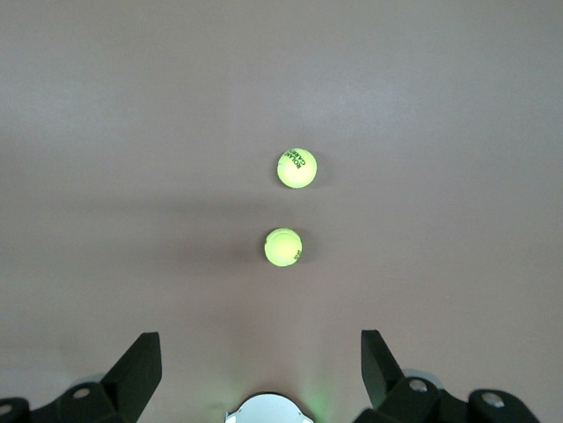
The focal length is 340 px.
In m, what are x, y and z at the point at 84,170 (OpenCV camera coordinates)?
(-0.372, -0.079, 0.631)

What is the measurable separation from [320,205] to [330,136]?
4.99 inches

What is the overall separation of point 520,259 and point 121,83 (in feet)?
2.635

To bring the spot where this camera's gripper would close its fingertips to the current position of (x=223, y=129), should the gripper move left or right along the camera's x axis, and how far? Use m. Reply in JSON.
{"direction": "left", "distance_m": 0.096}

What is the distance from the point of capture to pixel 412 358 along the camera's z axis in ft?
2.258

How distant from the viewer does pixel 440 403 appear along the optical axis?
9.9 cm

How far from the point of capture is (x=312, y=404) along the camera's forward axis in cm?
71.7

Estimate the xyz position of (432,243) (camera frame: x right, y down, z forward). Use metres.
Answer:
(0.281, 0.058, 0.639)

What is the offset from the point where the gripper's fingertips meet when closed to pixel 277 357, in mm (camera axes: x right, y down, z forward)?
(-1, 236, 533)

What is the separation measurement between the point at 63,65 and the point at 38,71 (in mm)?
48

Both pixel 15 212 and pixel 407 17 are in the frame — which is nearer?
pixel 407 17

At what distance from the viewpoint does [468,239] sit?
25.02 inches

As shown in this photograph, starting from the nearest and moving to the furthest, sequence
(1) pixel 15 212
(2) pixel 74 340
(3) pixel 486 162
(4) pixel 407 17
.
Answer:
1. (4) pixel 407 17
2. (3) pixel 486 162
3. (1) pixel 15 212
4. (2) pixel 74 340

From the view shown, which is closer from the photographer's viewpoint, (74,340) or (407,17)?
(407,17)

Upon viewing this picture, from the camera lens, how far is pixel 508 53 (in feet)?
1.867

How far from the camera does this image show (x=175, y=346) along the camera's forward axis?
69.8cm

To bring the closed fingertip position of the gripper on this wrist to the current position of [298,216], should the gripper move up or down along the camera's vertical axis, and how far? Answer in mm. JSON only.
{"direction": "up", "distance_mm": 53}

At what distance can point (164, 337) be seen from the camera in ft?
2.280

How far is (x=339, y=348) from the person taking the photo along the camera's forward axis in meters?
0.689

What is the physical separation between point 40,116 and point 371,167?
610 mm

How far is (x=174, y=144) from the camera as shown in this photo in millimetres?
617

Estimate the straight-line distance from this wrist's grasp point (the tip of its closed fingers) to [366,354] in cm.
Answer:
5.0

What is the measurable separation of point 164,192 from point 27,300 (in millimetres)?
371

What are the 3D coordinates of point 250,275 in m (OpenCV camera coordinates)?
(-0.064, 0.121, 0.663)

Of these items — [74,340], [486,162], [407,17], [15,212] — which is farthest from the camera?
[74,340]

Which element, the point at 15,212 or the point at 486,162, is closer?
the point at 486,162

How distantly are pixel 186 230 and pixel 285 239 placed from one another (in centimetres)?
19.7
